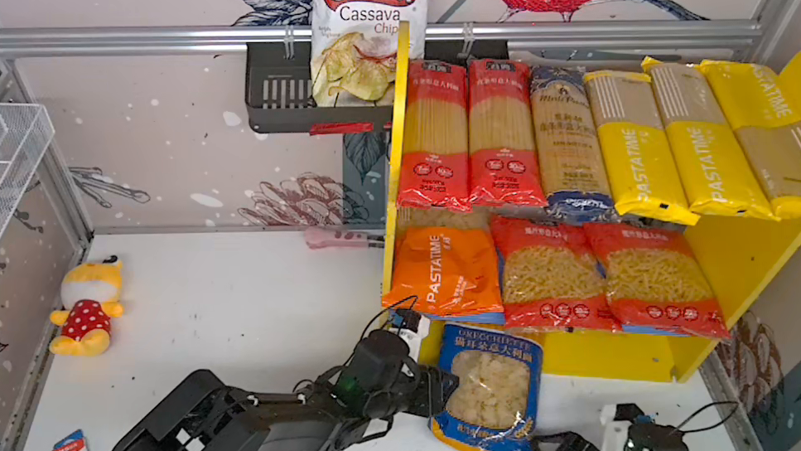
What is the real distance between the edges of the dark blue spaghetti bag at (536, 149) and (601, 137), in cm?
8.6
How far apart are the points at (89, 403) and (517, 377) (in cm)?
70.4
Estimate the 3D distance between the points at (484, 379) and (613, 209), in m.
0.38
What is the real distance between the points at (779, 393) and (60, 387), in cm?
115.6
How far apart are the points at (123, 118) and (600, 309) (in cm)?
86.7
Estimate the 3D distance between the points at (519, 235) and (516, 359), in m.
0.20
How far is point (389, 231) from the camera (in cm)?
79.4
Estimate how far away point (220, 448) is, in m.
0.51
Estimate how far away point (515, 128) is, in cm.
74.5
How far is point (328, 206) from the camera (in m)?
1.25
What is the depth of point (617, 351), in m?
1.02
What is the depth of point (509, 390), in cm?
94.0
